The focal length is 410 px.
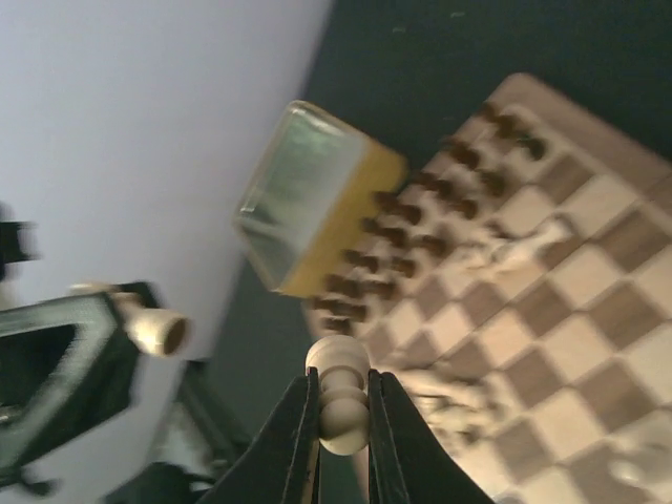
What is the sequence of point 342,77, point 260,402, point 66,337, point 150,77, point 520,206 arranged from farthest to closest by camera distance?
point 150,77
point 342,77
point 260,402
point 520,206
point 66,337

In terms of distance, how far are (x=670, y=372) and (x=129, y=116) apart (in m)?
0.64

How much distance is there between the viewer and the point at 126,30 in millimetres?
550

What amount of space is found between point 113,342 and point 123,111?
0.51m

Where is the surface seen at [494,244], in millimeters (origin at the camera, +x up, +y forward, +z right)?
(6, 272, 108)

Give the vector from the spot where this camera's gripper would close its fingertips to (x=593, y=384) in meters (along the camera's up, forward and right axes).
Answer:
(-0.038, 0.125, 0.139)

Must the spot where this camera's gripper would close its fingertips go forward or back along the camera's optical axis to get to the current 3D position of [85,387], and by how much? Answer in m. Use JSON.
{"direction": "forward", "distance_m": 0.068}

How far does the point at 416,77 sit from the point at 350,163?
0.381 ft

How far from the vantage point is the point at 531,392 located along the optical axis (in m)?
0.24

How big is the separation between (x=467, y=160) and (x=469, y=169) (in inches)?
0.43

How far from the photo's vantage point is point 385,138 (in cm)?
44.3

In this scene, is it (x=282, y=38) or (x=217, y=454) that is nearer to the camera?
(x=217, y=454)

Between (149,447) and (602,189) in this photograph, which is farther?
(149,447)

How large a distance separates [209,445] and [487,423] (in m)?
0.41

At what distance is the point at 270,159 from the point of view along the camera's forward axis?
534 millimetres

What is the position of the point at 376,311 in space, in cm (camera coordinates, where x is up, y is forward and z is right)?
(-5.0, 35.4, 3.8)

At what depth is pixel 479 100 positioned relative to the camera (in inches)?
14.20

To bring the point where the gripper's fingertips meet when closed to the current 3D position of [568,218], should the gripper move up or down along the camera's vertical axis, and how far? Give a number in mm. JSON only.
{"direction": "up", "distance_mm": 54}

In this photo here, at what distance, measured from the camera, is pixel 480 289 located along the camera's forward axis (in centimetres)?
28.5

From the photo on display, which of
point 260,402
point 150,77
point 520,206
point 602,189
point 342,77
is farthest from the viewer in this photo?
point 150,77

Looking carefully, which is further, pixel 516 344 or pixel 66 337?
pixel 516 344

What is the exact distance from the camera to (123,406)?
0.20 m

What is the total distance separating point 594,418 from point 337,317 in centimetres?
21.9

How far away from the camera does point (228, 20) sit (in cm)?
62.6

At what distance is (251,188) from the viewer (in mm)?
545

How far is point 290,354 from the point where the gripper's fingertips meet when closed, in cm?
38.9

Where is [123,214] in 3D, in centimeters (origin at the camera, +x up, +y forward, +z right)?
(5.6, 59.1, -30.2)
